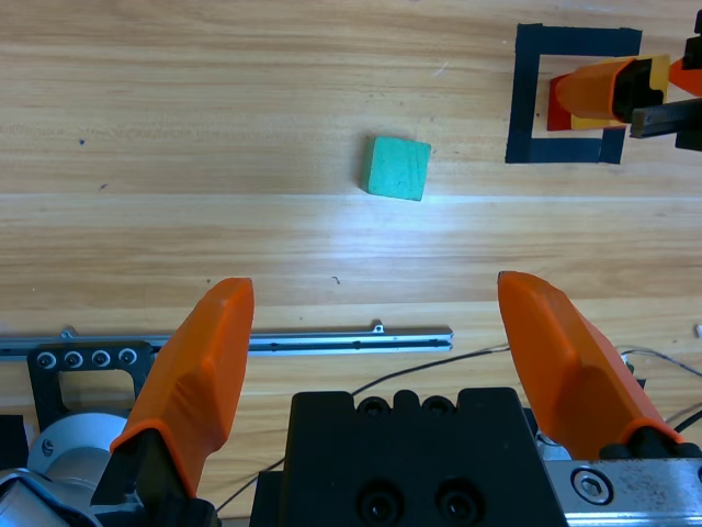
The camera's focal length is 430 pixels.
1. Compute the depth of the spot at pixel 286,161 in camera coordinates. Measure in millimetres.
About 333 mm.
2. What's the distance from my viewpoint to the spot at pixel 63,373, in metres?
About 0.355 m.
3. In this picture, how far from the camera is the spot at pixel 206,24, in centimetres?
About 30.4 cm.
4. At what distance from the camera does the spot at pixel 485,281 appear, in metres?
About 0.375 m.
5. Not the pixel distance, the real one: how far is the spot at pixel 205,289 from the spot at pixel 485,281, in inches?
About 9.3 in.
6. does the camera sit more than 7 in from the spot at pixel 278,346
Yes.
